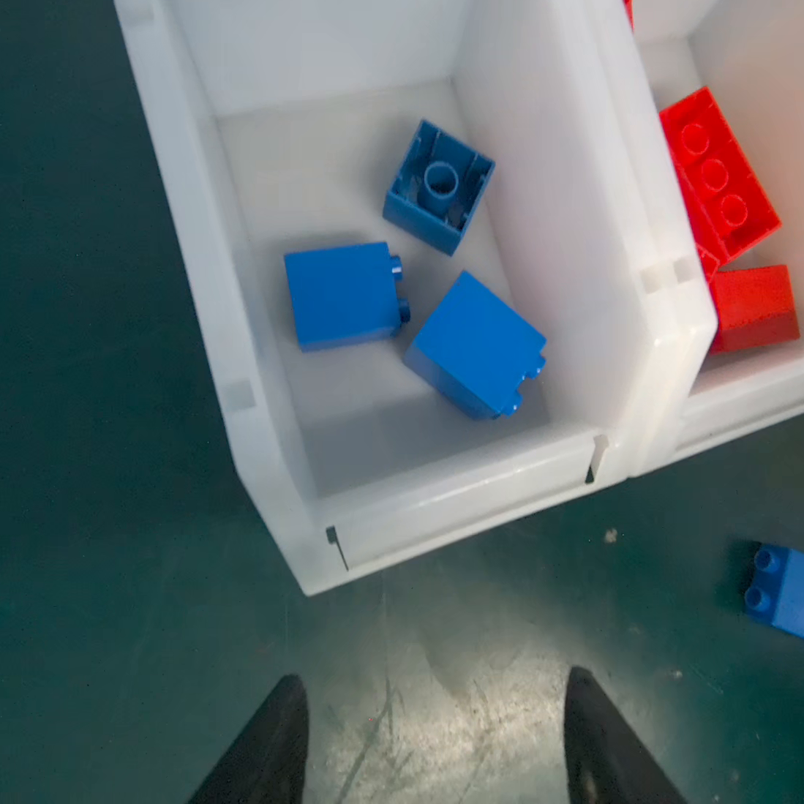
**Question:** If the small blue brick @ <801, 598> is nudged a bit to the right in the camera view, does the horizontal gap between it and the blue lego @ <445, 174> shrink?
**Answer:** No

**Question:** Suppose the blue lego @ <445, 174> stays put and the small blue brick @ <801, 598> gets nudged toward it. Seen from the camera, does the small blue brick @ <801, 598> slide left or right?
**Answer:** Left

